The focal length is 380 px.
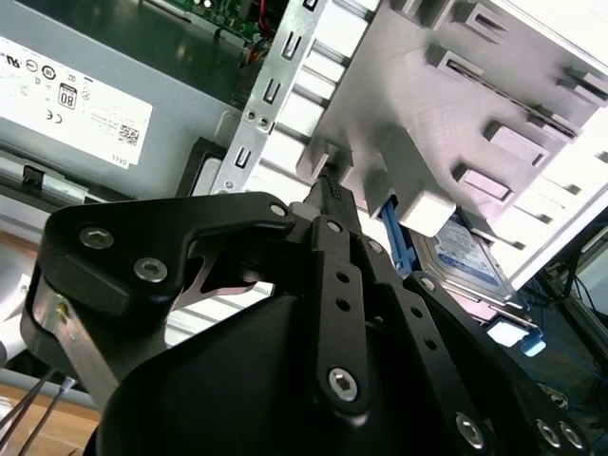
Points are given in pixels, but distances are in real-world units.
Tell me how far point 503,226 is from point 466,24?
22.2 centimetres

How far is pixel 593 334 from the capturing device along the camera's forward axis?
1039mm

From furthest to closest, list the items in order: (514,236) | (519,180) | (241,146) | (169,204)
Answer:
1. (514,236)
2. (519,180)
3. (241,146)
4. (169,204)

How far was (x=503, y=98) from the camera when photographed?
1.085ft

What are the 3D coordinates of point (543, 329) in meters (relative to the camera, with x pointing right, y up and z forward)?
(1.022, -0.442, 1.580)

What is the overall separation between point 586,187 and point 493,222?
0.10 meters

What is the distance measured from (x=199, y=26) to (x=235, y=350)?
30.9 centimetres

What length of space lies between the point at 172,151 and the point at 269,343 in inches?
6.31

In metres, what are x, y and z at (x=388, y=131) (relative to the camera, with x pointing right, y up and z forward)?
(0.080, 0.087, 0.352)

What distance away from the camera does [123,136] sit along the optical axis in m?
0.20

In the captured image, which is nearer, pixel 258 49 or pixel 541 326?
pixel 258 49

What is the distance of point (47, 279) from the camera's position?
7.7cm

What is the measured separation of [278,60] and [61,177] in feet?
0.46

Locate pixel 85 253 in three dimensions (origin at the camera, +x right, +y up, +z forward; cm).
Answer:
(-4.3, -0.6, 7.4)

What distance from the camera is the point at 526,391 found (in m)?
0.09

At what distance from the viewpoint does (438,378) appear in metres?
0.08

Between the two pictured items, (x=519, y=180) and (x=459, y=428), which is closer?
(x=459, y=428)

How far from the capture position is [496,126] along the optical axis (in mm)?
338

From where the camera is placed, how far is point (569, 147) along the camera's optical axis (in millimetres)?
359

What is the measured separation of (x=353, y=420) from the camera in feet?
0.20

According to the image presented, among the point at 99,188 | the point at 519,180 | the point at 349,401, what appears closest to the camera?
the point at 349,401

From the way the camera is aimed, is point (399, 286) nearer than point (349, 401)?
No

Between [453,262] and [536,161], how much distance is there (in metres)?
0.15
